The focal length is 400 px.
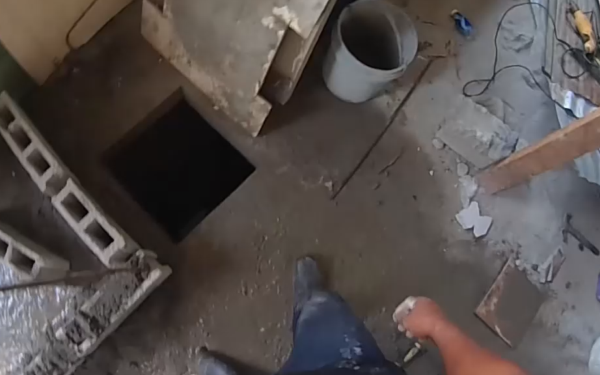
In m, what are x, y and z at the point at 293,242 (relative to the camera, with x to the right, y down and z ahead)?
(-0.021, 0.192, 1.396)

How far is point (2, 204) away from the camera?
1.21 meters

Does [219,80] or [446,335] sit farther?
[219,80]

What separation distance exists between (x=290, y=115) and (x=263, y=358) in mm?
882

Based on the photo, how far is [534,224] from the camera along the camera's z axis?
1564 millimetres

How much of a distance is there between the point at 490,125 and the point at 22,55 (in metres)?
1.76

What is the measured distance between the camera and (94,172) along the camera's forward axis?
1.33 meters

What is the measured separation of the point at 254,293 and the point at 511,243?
108.4cm

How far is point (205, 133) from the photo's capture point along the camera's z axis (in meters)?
1.44

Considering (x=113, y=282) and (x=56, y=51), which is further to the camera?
(x=56, y=51)

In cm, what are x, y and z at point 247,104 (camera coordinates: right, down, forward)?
(-17.7, -27.6, 131.3)

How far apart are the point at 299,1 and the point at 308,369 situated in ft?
2.63

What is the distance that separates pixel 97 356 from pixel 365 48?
135.2 cm

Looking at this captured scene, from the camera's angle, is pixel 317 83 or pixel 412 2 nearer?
pixel 317 83

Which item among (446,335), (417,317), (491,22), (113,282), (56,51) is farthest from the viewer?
(491,22)

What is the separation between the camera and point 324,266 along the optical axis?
138.2 centimetres

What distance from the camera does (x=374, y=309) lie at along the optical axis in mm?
1363

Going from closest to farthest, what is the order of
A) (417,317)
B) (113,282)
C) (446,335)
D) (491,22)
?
(446,335)
(417,317)
(113,282)
(491,22)

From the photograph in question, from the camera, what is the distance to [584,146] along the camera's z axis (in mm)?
993

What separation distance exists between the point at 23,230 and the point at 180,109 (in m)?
0.77

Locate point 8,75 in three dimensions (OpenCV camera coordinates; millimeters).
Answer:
(-1069, -370, 1139)

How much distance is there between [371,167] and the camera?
1.49 m

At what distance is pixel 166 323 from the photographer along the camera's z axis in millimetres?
1256
